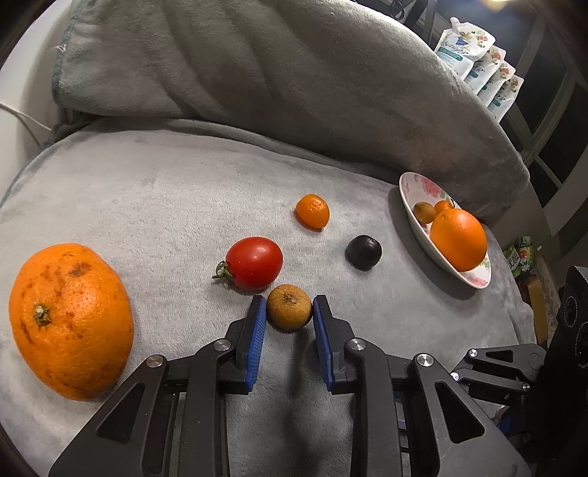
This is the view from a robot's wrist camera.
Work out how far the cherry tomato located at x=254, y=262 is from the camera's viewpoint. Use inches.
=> ~4.7 in
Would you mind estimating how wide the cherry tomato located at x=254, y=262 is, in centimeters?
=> ~3.2 cm
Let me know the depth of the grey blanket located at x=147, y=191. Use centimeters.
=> ~14.6 cm
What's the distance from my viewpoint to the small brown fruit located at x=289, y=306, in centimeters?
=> ~11.8 cm
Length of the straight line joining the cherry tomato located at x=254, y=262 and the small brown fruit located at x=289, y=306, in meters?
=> ~0.030 m
